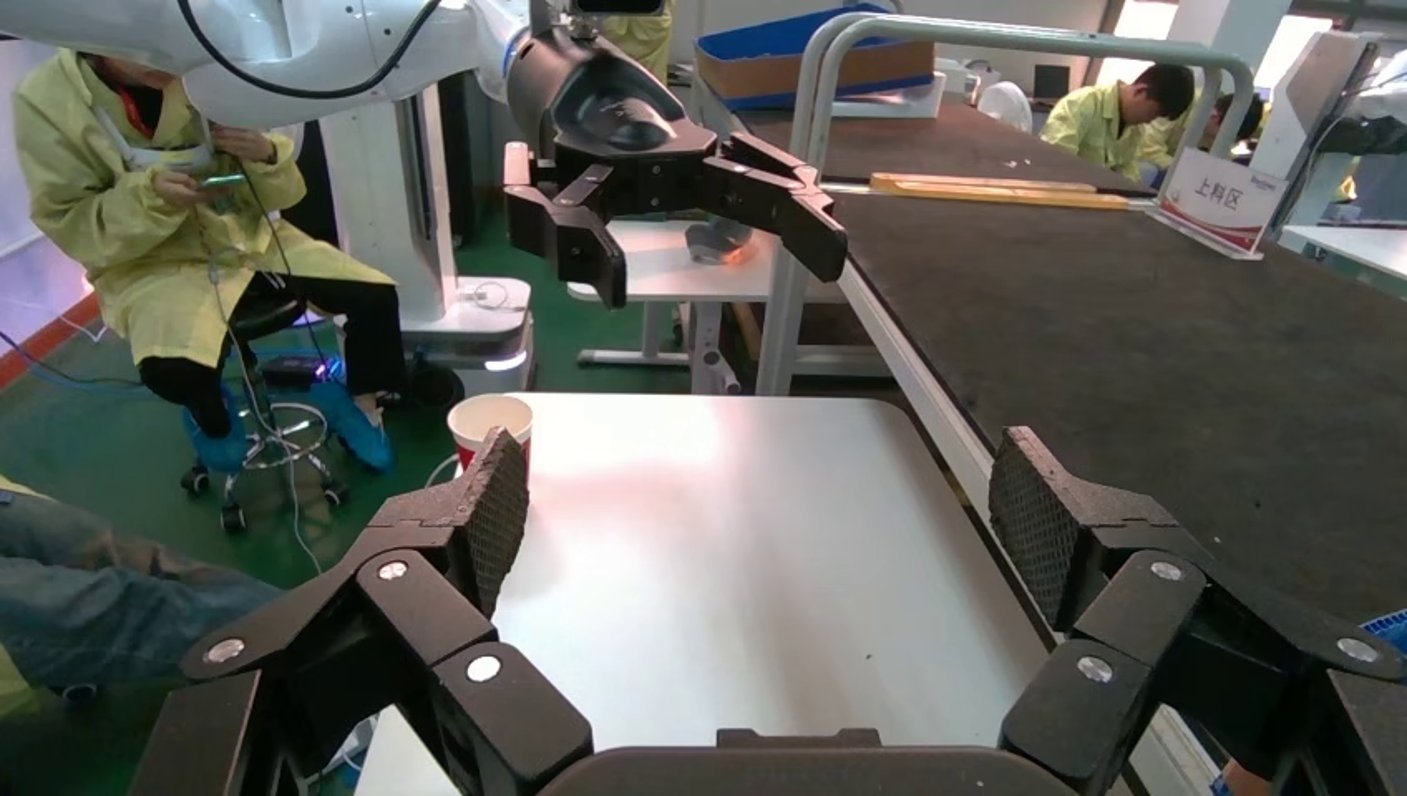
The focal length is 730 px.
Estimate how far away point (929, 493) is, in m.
0.852
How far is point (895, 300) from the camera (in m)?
0.832
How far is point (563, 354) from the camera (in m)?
2.850
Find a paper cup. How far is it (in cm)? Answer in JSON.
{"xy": [472, 415], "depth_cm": 79.4}
